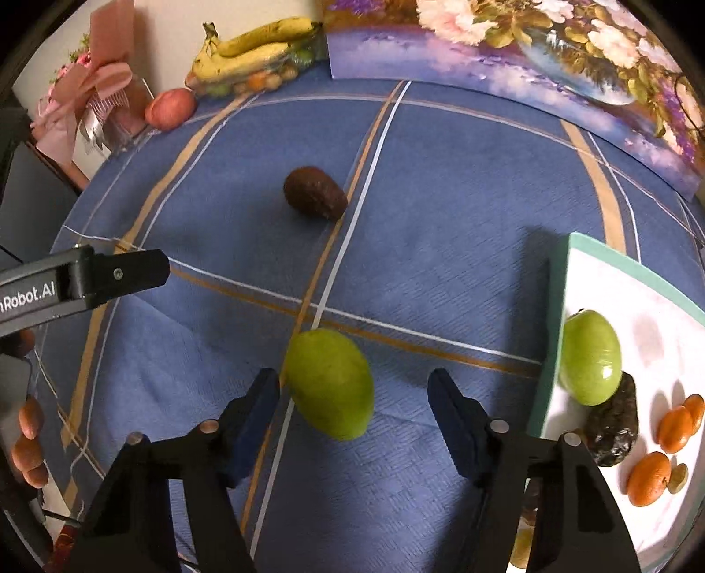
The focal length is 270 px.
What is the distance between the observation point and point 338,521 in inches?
4.21

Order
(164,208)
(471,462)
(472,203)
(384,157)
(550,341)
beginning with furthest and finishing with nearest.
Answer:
(164,208) → (384,157) → (472,203) → (550,341) → (471,462)

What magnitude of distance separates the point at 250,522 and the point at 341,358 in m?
0.12

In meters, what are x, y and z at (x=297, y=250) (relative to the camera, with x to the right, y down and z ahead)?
(-0.034, -0.033, 0.165)

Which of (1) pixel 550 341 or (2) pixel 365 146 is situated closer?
(1) pixel 550 341

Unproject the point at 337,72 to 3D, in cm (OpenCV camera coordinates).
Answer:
(-1.7, -28.6, 24.6)

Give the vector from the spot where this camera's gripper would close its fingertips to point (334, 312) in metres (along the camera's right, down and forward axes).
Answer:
(-0.010, -0.031, 0.018)

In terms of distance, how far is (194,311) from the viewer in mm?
162

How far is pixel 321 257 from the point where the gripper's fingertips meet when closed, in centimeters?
7.4

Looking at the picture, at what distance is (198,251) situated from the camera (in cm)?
18.0

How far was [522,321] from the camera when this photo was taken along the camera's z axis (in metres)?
0.13

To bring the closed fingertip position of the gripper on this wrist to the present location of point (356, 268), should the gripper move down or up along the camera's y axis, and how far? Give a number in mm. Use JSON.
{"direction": "up", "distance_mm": 56}

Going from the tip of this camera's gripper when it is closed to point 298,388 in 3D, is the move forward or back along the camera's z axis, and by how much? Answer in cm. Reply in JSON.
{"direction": "back", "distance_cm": 2.2}

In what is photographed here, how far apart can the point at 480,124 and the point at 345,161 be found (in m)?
0.14

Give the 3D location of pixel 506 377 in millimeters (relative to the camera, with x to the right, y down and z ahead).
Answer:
(82, 39, 121)

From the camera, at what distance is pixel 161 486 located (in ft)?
0.18

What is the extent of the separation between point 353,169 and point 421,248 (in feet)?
0.27

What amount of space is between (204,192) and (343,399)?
8.45 inches

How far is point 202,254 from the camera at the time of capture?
0.582 feet

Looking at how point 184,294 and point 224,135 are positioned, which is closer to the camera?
point 184,294

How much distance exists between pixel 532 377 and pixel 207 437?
5.93 inches

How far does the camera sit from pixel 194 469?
0.05m

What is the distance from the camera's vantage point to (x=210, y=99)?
30.5 cm

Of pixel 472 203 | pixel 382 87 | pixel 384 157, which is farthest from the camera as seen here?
pixel 382 87

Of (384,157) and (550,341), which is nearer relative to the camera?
(550,341)

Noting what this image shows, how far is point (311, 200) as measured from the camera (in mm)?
154

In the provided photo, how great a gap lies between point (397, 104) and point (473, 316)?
0.704 feet
